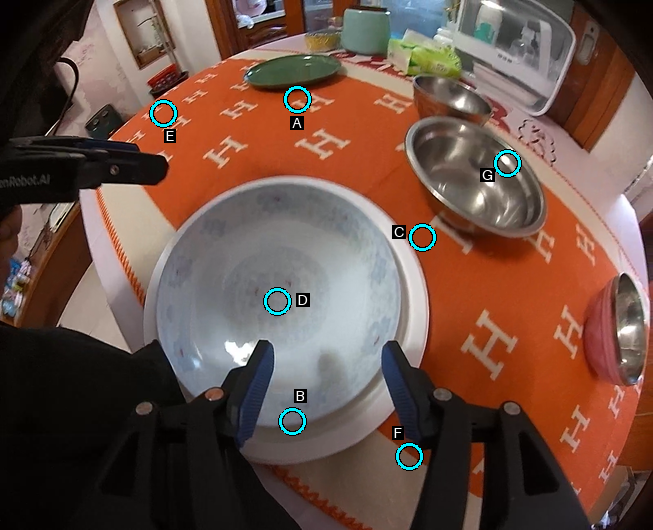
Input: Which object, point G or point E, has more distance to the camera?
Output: point E
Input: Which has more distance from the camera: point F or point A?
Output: point A
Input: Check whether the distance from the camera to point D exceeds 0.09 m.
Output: yep
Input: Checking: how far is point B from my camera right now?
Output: 0.136 m
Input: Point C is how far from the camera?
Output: 0.200 m
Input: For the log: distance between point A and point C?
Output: 0.275 m
